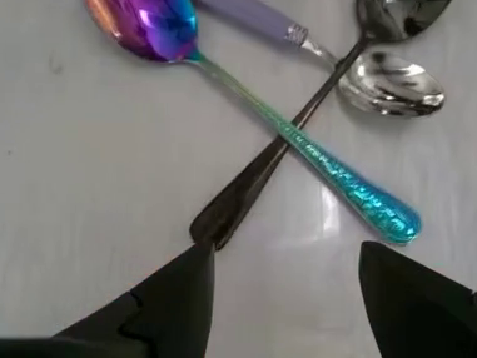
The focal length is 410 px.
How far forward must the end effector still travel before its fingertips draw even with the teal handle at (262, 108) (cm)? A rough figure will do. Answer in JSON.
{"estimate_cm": 10}

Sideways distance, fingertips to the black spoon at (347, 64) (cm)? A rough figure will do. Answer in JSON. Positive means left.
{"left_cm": -4}

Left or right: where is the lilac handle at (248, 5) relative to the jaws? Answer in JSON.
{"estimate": "left"}

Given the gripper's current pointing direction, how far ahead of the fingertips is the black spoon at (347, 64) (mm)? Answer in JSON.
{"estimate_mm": 118}

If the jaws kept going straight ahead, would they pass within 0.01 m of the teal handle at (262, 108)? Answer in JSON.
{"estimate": false}

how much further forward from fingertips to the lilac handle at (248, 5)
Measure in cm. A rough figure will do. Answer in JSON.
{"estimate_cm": 13}

